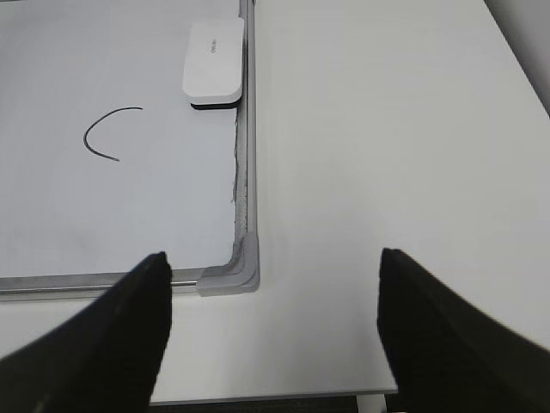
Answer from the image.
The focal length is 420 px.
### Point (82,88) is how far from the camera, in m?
0.483 metres

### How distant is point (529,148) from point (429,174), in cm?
10.5 centimetres

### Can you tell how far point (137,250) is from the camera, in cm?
36.0 centimetres

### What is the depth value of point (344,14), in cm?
55.5 centimetres

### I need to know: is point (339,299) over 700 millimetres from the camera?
no

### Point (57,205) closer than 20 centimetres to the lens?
no

